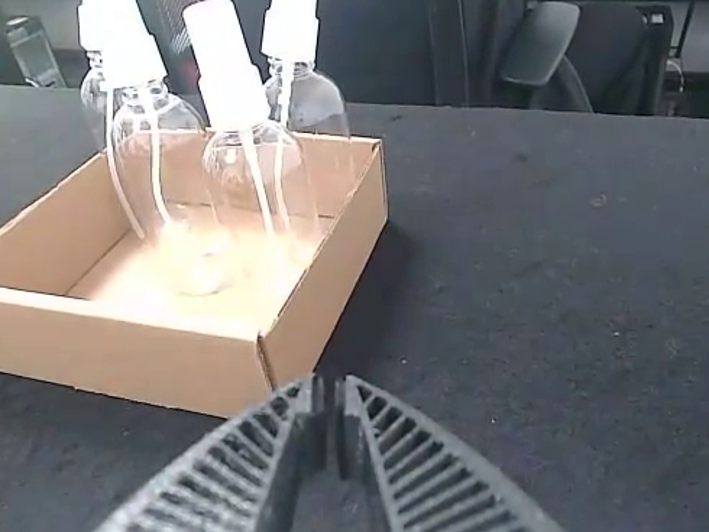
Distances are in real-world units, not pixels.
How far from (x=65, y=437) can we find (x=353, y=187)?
16.3 centimetres

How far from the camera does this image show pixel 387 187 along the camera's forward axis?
0.374 metres

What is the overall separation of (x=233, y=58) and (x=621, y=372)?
0.625ft

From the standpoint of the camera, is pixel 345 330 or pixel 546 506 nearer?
pixel 546 506

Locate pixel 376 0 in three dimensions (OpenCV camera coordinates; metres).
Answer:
(0.023, -0.268, 0.669)

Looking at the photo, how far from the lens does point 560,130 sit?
0.396 metres

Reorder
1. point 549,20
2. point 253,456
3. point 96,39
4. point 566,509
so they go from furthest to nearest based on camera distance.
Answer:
point 549,20 > point 96,39 > point 566,509 > point 253,456

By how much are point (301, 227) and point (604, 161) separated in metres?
0.182

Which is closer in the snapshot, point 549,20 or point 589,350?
point 589,350

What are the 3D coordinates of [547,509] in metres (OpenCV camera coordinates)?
(0.065, 0.081, 0.217)

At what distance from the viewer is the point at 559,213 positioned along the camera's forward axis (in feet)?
1.095

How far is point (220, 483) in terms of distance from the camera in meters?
0.098

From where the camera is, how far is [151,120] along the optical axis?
0.975 feet

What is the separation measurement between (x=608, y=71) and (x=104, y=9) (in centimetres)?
108.6

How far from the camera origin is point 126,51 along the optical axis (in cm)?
28.9

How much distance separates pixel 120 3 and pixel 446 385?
21.3 centimetres

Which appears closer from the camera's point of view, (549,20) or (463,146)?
(463,146)

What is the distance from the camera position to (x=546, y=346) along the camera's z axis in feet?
0.884

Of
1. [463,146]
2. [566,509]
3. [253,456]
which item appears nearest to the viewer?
[253,456]

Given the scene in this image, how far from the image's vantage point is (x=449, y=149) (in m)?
0.396

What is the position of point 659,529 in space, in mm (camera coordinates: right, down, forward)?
(97, 84, 207)

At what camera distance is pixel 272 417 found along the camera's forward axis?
0.115 metres

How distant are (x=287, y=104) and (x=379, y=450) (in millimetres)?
214
